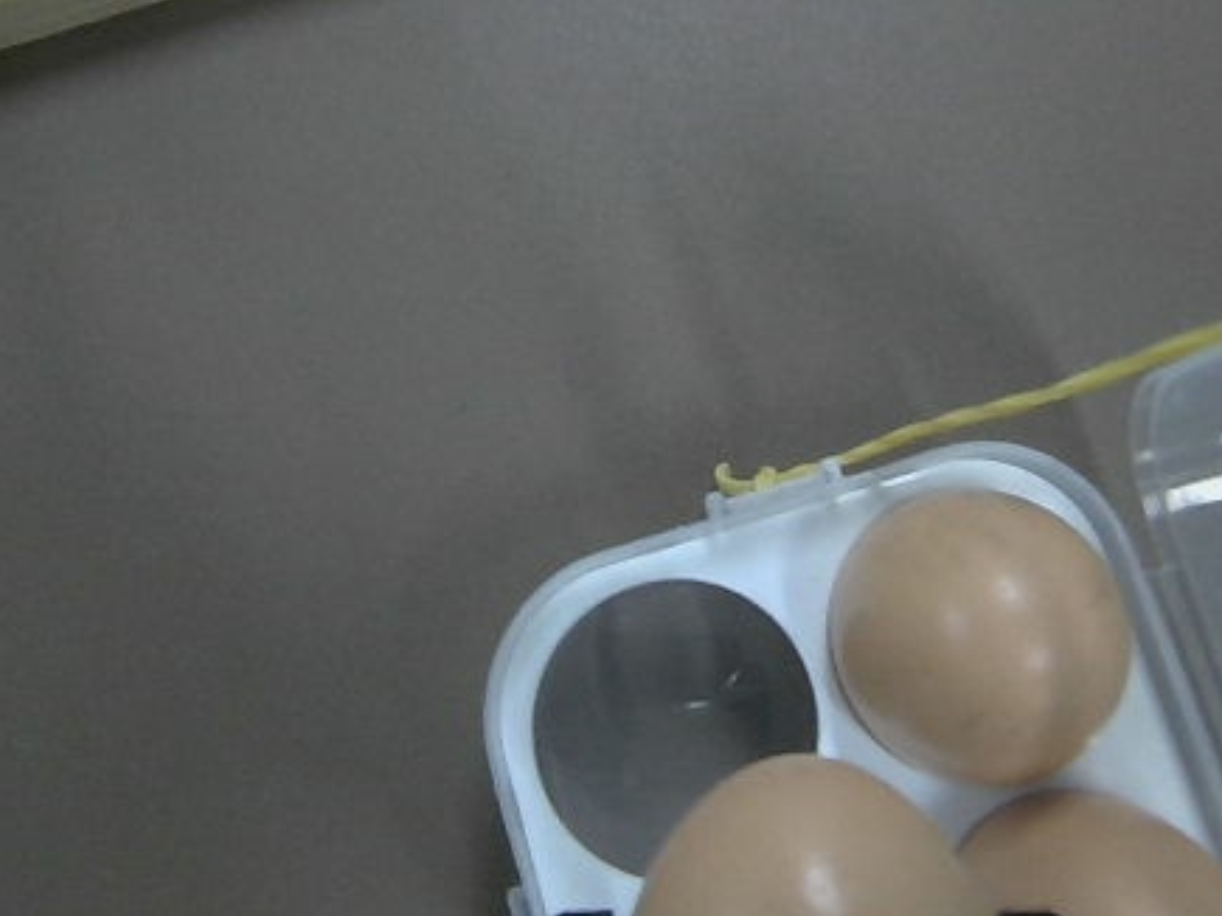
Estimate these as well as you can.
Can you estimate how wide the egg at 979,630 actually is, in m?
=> roughly 0.043 metres
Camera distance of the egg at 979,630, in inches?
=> roughly 6.9 inches
